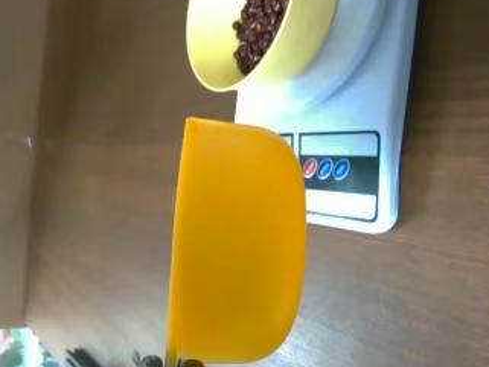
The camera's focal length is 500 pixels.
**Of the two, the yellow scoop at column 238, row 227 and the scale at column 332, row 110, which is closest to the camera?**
Going with the yellow scoop.

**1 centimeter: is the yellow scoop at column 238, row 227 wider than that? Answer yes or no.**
yes

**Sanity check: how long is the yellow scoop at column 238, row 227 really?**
I'd say 5 centimeters.

